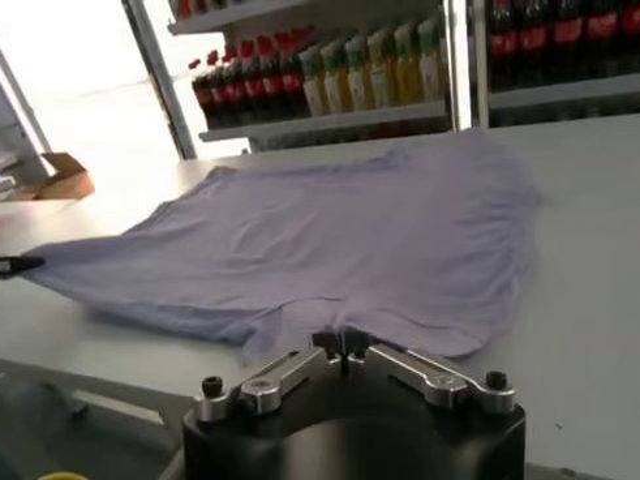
Q1. How much farther from the camera is the point at (128, 38) than the point at (352, 51)? Answer in metres.
A1. 0.99 m

Q2. Give the 3D distance separating the point at (128, 38) and the point at (282, 345). Answer in metres.
A2. 2.38 m

Q3. closer to camera: the point at (108, 97) or the point at (187, 219)?
A3. The point at (187, 219)

Q4. How do the point at (282, 345) and the point at (257, 90) compare, which is closer to the camera?
A4. The point at (282, 345)

